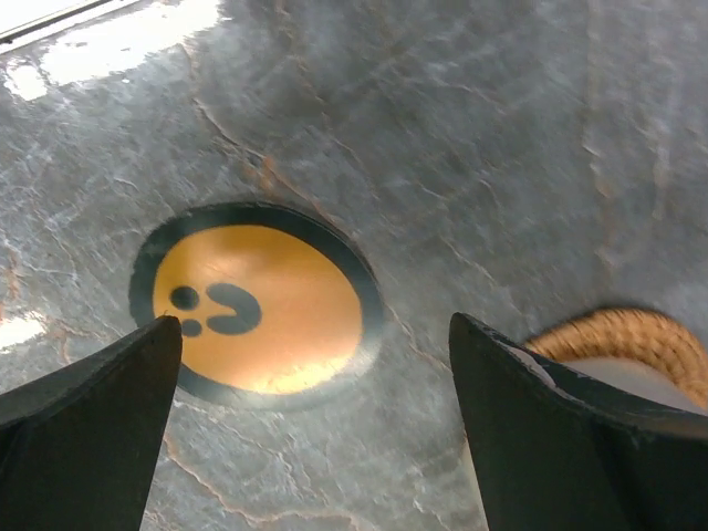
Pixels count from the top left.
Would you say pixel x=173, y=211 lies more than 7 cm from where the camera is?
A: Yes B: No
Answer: A
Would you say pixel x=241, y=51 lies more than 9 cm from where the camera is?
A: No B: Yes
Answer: B
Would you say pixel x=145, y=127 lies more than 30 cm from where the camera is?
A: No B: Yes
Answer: A
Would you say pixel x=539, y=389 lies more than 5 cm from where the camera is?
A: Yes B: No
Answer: A
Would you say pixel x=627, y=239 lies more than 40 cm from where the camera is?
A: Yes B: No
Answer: B
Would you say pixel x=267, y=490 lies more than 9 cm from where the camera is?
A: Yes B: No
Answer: A
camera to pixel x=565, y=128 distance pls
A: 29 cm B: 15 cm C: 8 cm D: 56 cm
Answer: B
